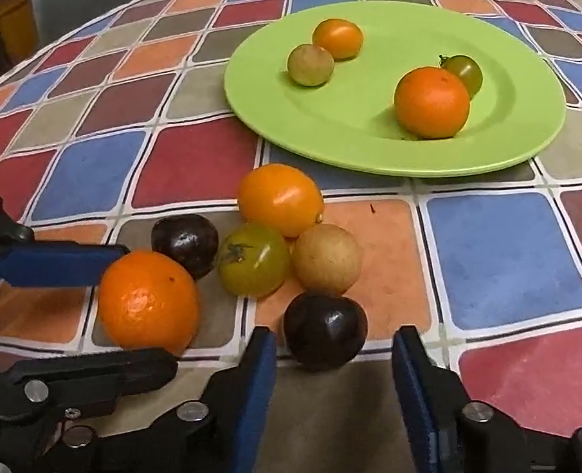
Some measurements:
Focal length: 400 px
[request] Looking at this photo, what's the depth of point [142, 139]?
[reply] 237 millimetres
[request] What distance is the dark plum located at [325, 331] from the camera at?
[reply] 126 millimetres
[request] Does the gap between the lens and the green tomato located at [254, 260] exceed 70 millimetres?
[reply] yes
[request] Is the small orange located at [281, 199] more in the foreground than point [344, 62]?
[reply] yes
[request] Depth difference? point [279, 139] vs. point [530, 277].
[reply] 39 millimetres
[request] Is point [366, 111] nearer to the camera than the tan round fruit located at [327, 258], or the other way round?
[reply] the tan round fruit located at [327, 258]
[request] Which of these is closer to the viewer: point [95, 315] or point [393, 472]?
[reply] point [393, 472]
